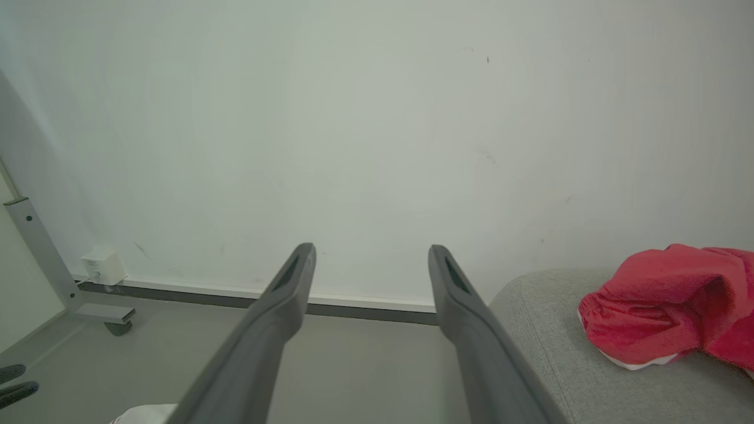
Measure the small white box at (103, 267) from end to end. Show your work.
True size ≈ 12.0 cm
Opposite edges: (95, 248), (112, 285)
Size in the image = √((112 − 95)² + (285 − 248)²) = 41 px
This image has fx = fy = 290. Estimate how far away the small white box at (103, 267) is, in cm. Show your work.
Depth = focal length × true size ÷ size in the image = 290 × 12.0 ÷ 41 = 84.9 cm
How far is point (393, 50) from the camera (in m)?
0.486
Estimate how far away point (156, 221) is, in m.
0.742
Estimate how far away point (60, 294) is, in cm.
69.4
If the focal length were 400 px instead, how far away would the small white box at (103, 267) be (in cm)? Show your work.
Depth = focal length × true size ÷ size in the image = 400 × 12.0 ÷ 41 = 117.1 cm
